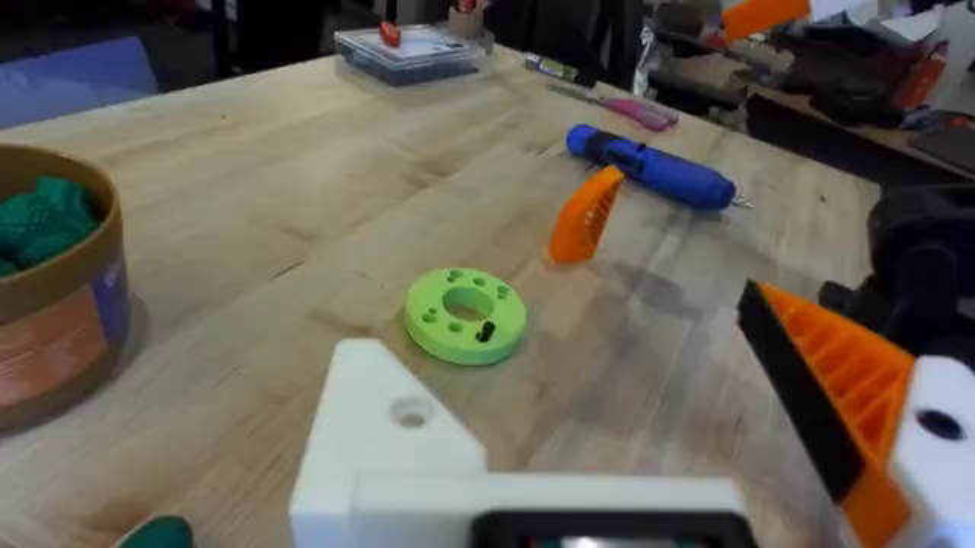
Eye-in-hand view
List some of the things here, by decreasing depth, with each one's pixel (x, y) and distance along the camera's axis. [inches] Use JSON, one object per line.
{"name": "pink scissors", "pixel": [654, 117], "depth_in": 32.9}
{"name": "clear plastic box", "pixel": [425, 52], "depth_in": 31.1}
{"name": "blue electric screwdriver", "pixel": [695, 186], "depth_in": 24.1}
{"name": "green plastic disc", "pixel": [457, 315], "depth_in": 16.2}
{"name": "green mesh fabric", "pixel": [38, 226], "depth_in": 10.8}
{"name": "brown round container", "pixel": [64, 318], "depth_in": 10.3}

